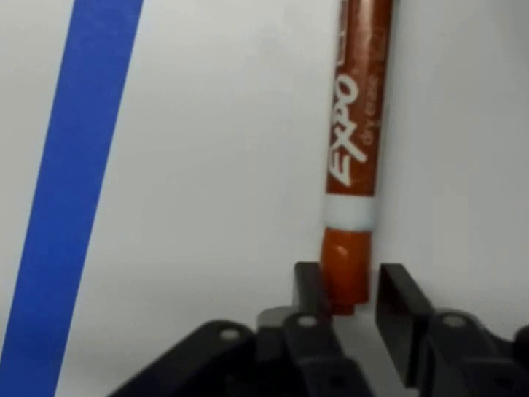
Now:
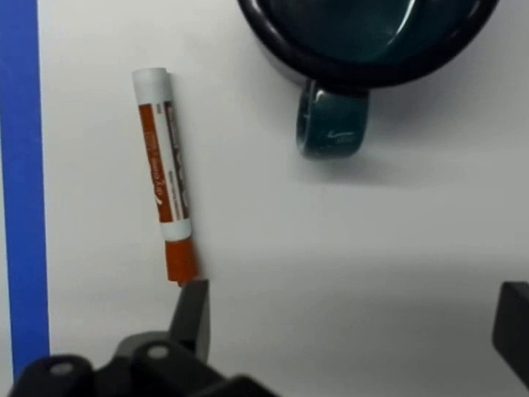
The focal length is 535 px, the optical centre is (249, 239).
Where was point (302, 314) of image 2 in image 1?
out of view
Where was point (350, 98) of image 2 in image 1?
out of view
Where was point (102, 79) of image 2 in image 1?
out of view
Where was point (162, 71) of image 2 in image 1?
out of view
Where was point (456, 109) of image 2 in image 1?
out of view
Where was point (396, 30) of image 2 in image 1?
out of view
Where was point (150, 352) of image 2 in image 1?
on the gripper
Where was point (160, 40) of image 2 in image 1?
out of view
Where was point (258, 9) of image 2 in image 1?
out of view
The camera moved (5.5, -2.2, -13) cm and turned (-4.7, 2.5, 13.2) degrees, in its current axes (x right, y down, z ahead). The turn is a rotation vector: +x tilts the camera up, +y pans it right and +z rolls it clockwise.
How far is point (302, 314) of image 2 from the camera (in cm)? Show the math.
In image 1: out of view, so can't triangulate
Depth ≈ 32.4 cm
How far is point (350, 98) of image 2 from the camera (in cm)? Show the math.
In image 1: out of view, so can't triangulate
Depth ≈ 21.7 cm
